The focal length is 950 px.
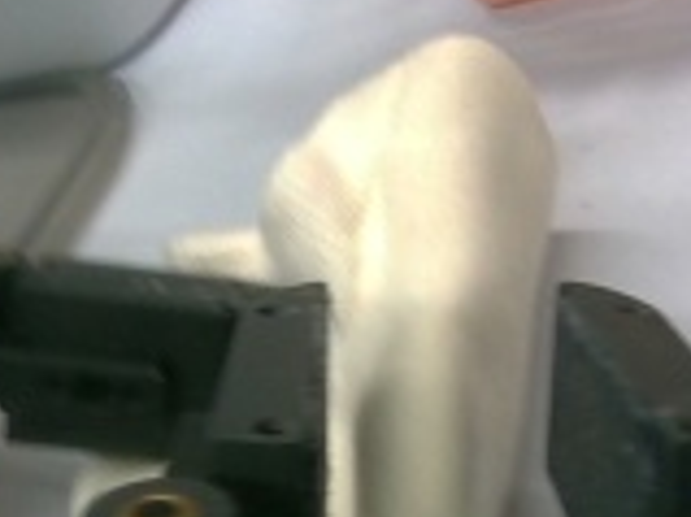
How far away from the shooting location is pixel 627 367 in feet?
0.268

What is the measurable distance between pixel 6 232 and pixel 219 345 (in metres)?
0.140

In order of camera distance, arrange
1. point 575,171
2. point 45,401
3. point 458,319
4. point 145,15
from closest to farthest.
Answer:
point 458,319 → point 45,401 → point 575,171 → point 145,15

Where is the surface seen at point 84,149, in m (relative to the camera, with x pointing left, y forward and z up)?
(0.067, 0.247, 0.028)

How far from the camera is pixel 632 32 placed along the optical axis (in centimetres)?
17.7

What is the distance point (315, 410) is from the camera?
3.04 inches

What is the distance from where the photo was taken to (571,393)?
0.093 meters

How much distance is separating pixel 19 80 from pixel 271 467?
0.251 metres

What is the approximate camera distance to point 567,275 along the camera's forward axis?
14.9 cm

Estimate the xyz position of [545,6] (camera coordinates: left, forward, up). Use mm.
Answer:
(-41, 196, 51)

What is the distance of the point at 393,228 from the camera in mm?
113

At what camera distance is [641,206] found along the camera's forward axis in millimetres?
151

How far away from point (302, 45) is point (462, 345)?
5.95 inches

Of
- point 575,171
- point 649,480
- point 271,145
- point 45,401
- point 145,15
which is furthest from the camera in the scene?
point 145,15

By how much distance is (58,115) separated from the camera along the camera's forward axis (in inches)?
10.58

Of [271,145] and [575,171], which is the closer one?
[575,171]

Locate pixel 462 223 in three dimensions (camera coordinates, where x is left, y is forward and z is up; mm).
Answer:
(-14, 110, 4)

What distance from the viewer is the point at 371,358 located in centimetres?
10.1

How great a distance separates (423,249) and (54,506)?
107mm

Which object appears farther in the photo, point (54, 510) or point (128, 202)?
point (128, 202)

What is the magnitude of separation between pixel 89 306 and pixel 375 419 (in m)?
0.045

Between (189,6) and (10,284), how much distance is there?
0.559ft

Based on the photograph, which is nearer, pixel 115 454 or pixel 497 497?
pixel 497 497
